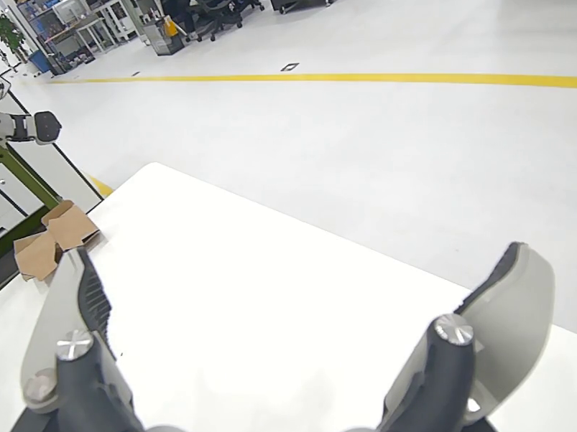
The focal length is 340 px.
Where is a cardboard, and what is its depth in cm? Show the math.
Location: (70, 229)
Edge pixels: (18, 269), (85, 213)
Size in pixels = √((85 - 18)² + (269 - 213)²) = 87 px
Real size ≈ 14.8 cm
Distance from the camera = focal length × real size / size in pixels = 340 × 14.8 / 87 = 57.8 cm
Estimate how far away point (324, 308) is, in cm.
37.6
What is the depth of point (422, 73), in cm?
187.1
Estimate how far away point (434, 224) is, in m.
1.160
